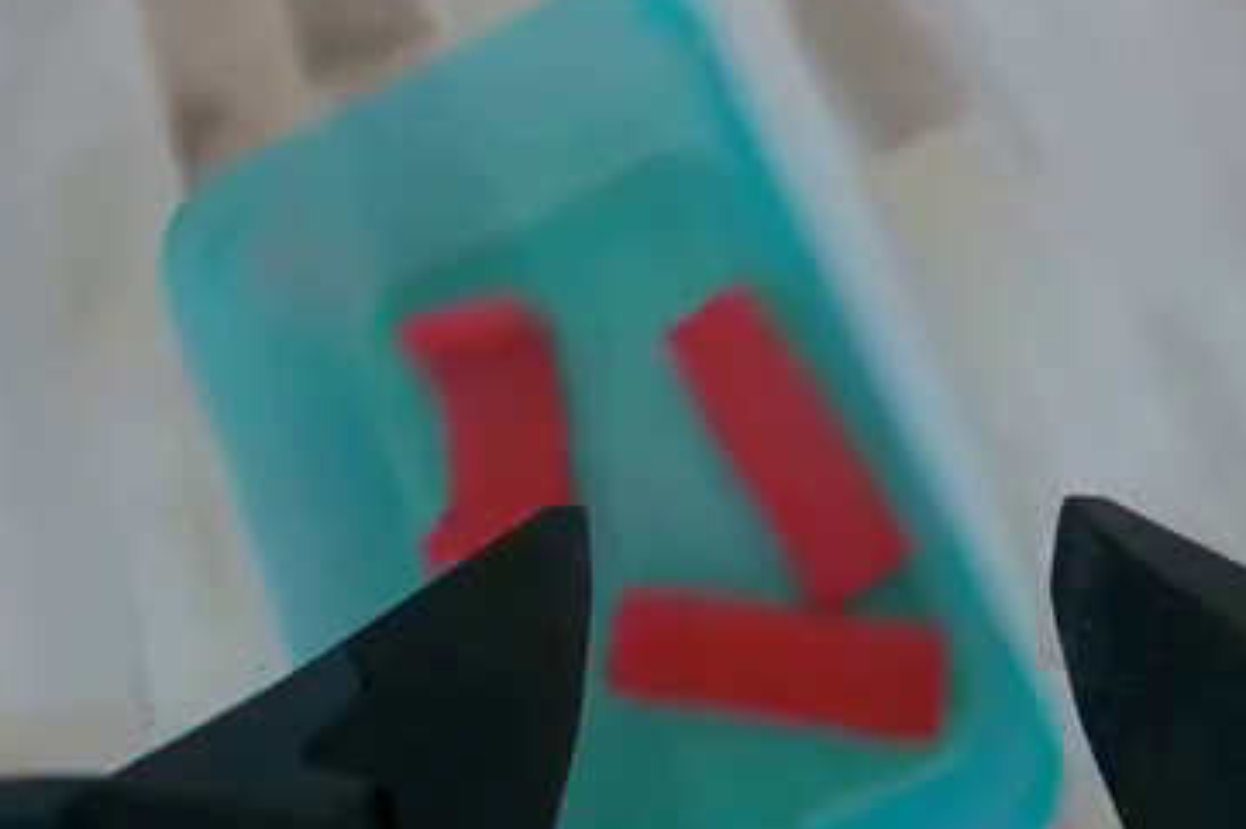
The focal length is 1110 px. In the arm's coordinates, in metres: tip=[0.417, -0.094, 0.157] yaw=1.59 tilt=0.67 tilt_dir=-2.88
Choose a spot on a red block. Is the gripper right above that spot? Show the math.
Red block: pixel (817, 669)
Going straight down, the gripper lands at: (893, 623)
Gap right in the picture ≈ -0.016 m
Gap up in the picture ≈ -0.010 m
Picture right, in the arm's axes = (cos(yaw), sin(yaw)) = (cos(1.59), sin(1.59)) = (-0.019, 1.000)
Picture up, in the arm's axes = (-sin(yaw), cos(yaw)) = (-1.000, -0.019)
Move = gap right * picture right + gap up * picture up = -0.016 * (-0.019, 1.000) + (-0.010) * (-1.000, -0.019) = (0.010, -0.016) m
Goal = tip + move = (0.417, -0.094) + (0.010, -0.016) = (0.427, -0.110) m
Distance to move = sqrt(0.010^2 + (-0.016)^2) = 0.019 m
Lined up (within 0.02 m)? 0.019 < 0.02, so yes
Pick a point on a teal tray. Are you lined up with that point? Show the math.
Teal tray: pixel (548, 177)
Going straight down, the gripper lands at: (893, 623)
Gap right in the picture ≈ -0.083 m
Gap up in the picture ≈ 0.113 m
Picture right, in the arm's axes = (cos(yaw), sin(yaw)) = (cos(1.59), sin(1.59)) = (-0.019, 1.000)
Picture up, in the arm's axes = (-sin(yaw), cos(yaw)) = (-1.000, -0.019)
Move = gap right * picture right + gap up * picture up = -0.083 * (-0.019, 1.000) + 0.113 * (-1.000, -0.019) = (-0.111, -0.085) m
Goal = tip + move = (0.417, -0.094) + (-0.111, -0.085) = (0.306, -0.179) m
Distance to move = sqrt((-0.111)^2 + (-0.085)^2) = 0.140 m
Lined up (within 0.02 m)? 0.140 >= 0.02, so no
